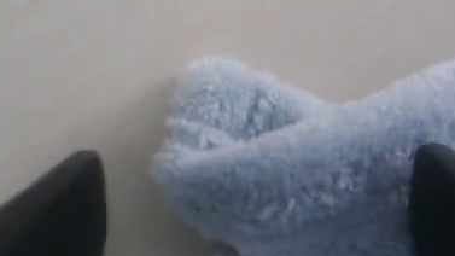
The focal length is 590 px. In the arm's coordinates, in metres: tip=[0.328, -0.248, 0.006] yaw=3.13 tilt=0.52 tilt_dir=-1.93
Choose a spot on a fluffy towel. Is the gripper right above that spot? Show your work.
Fluffy towel: at (291, 178)
Spot straight below the gripper: (261, 215)
Offset right in the picture ≈ 0.006 m
Offset up in the picture ≈ 0.008 m
Picture right, in the arm's axes = (cos(yaw), sin(yaw)) = (cos(3.13), sin(3.13)) = (-1.000, 0.012)
Picture up, in the arm's axes = (-sin(yaw), cos(yaw)) = (-0.012, -1.000)
Move = offset right × picture right + offset up × picture up = 0.006 × (-1.000, 0.012) + 0.008 × (-0.012, -1.000) = (-0.006, -0.008) m
Target = tip + move = (0.328, -0.248) + (-0.006, -0.008) = (0.322, -0.256) m
Length of the move = √((-0.006)² + (-0.008)²) = 0.010 m
Lined up (within 0.02 m)? 0.010 < 0.02, so yes
